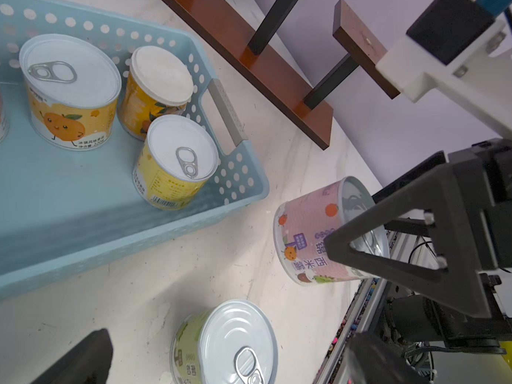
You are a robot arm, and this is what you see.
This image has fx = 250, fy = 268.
Wrist camera up/down from the gripper's centerline toward the green can at [226, 356]	down
jaw tip to the light blue basket at [38, 232] distance	20.1 centimeters
lateral correction for the green can at [226, 356]	0.5 centimeters to the left
